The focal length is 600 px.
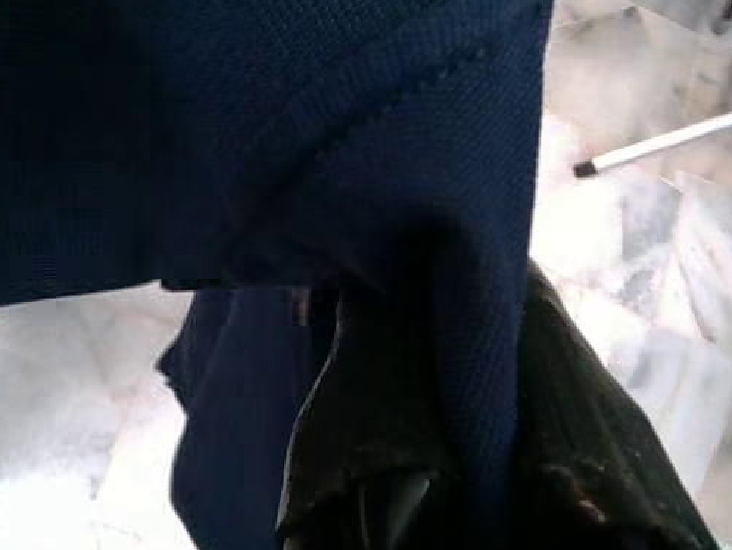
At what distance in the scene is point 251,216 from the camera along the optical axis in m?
0.069

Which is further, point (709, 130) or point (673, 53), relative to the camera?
point (673, 53)

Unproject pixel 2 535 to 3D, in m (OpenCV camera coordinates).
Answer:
(-0.394, 0.282, 0.623)

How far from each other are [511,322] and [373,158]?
2.1 centimetres

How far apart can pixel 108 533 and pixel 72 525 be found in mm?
39

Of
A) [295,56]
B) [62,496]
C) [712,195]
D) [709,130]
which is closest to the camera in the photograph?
[295,56]

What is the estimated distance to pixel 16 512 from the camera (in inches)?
24.84

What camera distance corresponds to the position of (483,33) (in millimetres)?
57

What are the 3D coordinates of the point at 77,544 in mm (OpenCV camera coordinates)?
(-323, 301, 647)

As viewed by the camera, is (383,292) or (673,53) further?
(673,53)

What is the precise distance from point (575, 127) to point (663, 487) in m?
1.019

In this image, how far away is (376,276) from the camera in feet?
0.220

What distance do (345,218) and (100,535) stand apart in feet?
2.400

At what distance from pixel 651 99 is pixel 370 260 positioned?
115.3 cm

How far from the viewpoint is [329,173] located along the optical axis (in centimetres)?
6.0

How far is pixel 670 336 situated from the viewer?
994 mm

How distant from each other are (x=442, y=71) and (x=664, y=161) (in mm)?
1130

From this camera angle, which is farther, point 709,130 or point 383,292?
point 709,130

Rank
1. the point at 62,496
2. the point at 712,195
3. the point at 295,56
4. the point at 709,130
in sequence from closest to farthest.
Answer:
the point at 295,56 → the point at 62,496 → the point at 709,130 → the point at 712,195

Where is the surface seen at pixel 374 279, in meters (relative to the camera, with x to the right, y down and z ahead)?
(0.001, 0.000, 0.067)

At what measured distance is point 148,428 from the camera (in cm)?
70.1

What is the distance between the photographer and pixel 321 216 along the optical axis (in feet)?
0.207

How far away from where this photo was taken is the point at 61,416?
66.2 cm
